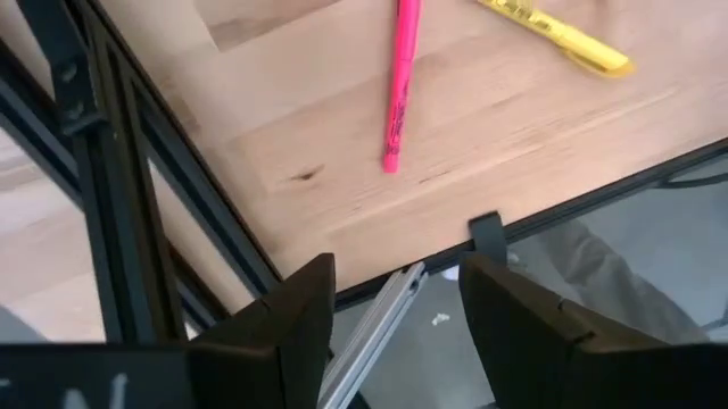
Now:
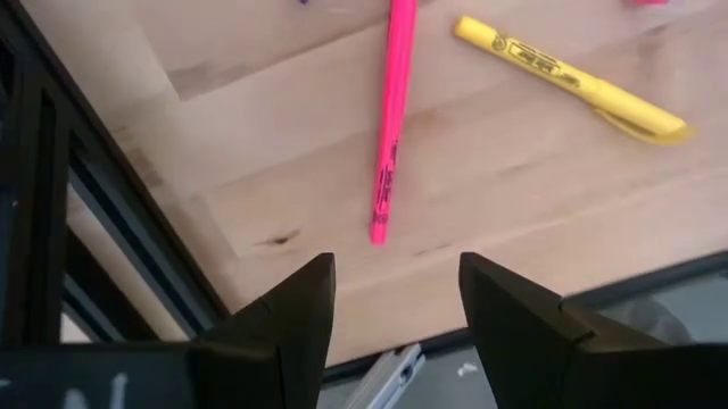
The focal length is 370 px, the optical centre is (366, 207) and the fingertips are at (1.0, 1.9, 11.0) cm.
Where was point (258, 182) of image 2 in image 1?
[287, 124]
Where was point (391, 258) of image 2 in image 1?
[400, 186]
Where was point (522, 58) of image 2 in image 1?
[506, 8]
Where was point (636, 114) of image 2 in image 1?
[592, 52]
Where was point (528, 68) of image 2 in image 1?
[511, 16]
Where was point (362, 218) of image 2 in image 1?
[375, 152]
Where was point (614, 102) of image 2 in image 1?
[576, 43]
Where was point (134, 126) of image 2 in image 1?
[176, 76]
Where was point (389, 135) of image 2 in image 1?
[401, 76]
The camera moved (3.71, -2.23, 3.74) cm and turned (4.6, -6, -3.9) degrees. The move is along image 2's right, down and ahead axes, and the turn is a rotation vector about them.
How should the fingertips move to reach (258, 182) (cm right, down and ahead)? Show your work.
Same point in image 1: (287, 124)
Lens distortion: small
Corrected for the turn = (287, 124) rotated by (-4.6, 6, 3.9) degrees = (332, 152)
Shift in x = 332 - 258 = 74 px
Pixels from centre = 332 - 366 = -34 px
Depth = (focal length · move right - pixels from centre · move ahead) / shift = (370 · 3.71 - (-34) · 3.74) / 74 = (1372.7 - (-127.16)) / 74 = 1499.86 / 74 = 20.3 cm
Right of the camera = (x - centre x) · depth / focal length = (258 - 366) · 20.3 / 370 = -5.9 cm
Down from the camera = (y - centre y) · depth / focal length = (182 - 207) · 20.3 / 370 = -1.4 cm
From the fingertips = (right, down, depth) - fingertips = (-5.9, -1.4, 20.3) - (1.0, 1.9, 11.0) = (-6.9, -3.3, 9.3) cm
Between the fingers? no
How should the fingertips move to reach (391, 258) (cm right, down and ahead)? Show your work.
Same point in image 1: (400, 186)
Lens distortion: small
Corrected for the turn = (400, 186) rotated by (-4.6, 6, 3.9) degrees = (440, 219)
Shift in x = 440 - 391 = 49 px
Pixels from centre = 440 - 366 = 74 px
Depth = (focal length · move right - pixels from centre · move ahead) / shift = (370 · 3.71 - 74 · 3.74) / 49 = (1372.7 - 276.76) / 49 = 1095.94 / 49 = 22.4 cm
Right of the camera = (x - centre x) · depth / focal length = (391 - 366) · 22.4 / 370 = 1.5 cm
Down from the camera = (y - centre y) · depth / focal length = (258 - 207) · 22.4 / 370 = 3.1 cm
From the fingertips = (right, down, depth) - fingertips = (1.5, 3.1, 22.4) - (1.0, 1.9, 11.0) = (0.5, 1.2, 11.4) cm
Between the fingers? no
